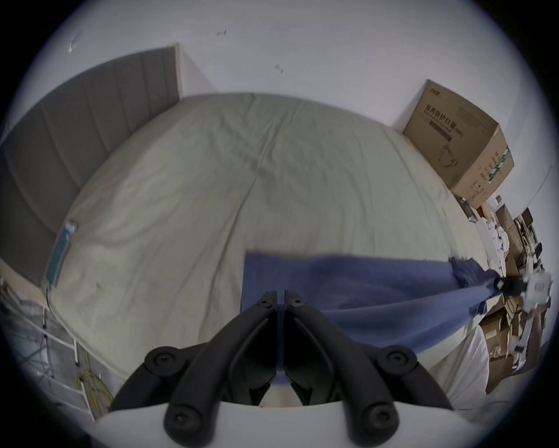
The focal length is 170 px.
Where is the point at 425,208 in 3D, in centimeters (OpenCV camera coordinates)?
(44.0, -4.9, 37.1)

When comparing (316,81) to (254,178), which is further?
(316,81)

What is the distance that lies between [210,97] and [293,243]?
891 millimetres

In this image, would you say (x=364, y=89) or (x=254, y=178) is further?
(x=364, y=89)

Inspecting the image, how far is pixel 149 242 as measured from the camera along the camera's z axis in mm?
210

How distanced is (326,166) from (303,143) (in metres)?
0.11

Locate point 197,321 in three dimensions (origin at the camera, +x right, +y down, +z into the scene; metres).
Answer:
(-0.101, 0.119, 0.165)

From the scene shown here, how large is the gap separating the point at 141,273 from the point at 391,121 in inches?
55.01

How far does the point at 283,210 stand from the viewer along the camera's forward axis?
0.28 metres

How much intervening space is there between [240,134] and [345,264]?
422 mm

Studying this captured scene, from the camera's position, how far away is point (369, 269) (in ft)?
0.78

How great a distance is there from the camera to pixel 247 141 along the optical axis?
397 mm

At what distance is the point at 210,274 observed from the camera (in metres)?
0.20

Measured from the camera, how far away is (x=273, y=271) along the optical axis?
0.22m

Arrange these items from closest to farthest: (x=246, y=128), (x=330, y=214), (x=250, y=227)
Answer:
(x=250, y=227) → (x=330, y=214) → (x=246, y=128)

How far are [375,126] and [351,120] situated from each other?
0.609 ft

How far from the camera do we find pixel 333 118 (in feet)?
2.06

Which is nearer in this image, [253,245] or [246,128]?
[253,245]

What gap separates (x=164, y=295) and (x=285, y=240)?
0.633 feet

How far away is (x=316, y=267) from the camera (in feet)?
0.75

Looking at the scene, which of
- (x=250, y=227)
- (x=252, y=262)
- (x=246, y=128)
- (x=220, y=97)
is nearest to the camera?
(x=252, y=262)

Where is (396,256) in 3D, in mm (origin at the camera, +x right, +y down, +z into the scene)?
(223, 60, 261)

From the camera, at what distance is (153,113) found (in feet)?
1.66
